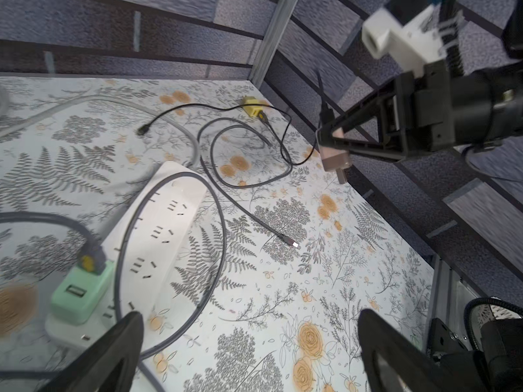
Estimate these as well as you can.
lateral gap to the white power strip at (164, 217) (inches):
4 to the left
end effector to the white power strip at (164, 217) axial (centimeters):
17
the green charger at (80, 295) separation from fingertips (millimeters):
140
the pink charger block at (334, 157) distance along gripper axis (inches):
7
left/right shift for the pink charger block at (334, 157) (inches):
4 to the right
